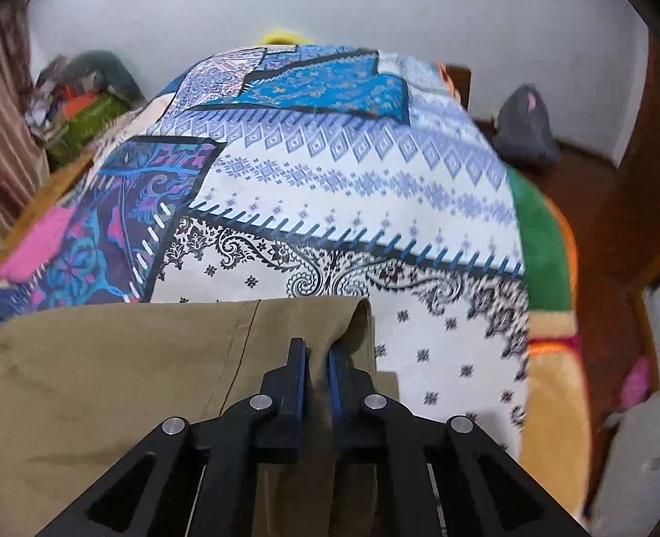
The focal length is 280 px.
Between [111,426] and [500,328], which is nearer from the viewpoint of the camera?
[111,426]

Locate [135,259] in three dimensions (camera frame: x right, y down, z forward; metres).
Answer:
(-0.142, -0.008, 0.169)

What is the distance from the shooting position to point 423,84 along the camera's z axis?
0.28m

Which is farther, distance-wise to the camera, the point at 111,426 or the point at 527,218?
the point at 527,218

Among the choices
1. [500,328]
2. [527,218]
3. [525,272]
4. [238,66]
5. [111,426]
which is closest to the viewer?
[111,426]

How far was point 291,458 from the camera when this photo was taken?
0.06 metres

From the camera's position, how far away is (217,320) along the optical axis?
115 mm

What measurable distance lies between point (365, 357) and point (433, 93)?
1.001 feet

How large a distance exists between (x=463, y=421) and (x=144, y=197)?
252 mm

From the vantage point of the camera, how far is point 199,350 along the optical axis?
0.11 meters

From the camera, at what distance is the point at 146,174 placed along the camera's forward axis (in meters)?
0.20

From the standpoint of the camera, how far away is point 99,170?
0.21m

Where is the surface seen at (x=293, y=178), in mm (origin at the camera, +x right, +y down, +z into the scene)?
(-26, -65, 195)

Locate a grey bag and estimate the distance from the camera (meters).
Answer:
(524, 125), 0.897 meters

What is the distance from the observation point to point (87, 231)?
18.6 cm

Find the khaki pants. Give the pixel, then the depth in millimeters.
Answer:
(109, 379), 98 millimeters

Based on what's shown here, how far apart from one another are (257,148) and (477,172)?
17.7 centimetres

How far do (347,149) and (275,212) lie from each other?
76mm

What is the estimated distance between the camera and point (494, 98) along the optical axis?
106.2 cm
